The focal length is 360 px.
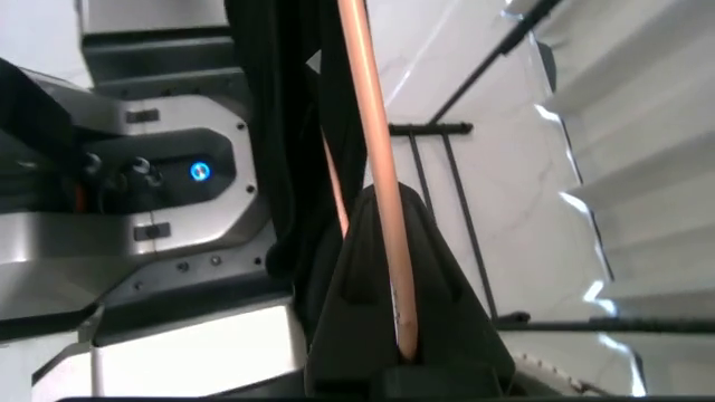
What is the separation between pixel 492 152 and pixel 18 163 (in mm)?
1434

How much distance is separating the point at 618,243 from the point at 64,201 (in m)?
1.651

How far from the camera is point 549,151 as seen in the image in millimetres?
1512

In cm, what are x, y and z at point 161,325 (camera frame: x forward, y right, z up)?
(26.4, -14.3, -9.1)

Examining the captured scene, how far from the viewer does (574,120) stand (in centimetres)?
152.1

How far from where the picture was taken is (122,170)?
0.986ft

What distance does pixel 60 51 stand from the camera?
107.7 cm

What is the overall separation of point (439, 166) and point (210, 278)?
3.714 ft

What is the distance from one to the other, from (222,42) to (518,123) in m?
1.437

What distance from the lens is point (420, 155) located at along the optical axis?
1.325m

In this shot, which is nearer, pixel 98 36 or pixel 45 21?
pixel 98 36

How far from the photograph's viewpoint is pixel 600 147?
55.96 inches

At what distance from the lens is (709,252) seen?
1103mm

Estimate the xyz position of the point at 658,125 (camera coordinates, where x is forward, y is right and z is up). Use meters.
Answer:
(1.214, 1.032, 0.260)

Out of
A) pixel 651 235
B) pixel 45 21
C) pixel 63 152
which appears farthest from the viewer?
pixel 651 235

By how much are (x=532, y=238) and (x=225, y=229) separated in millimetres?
1310

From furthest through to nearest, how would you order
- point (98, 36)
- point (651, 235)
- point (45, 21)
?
point (651, 235) → point (45, 21) → point (98, 36)

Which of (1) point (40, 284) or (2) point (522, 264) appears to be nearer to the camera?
(1) point (40, 284)

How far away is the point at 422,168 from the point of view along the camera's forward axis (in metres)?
1.310

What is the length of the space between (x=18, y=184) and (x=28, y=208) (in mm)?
20

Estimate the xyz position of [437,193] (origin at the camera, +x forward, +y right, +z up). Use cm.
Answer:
(129.4, 29.3, 2.9)

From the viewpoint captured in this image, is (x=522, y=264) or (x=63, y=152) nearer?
(x=63, y=152)

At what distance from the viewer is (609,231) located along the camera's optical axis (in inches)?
54.88
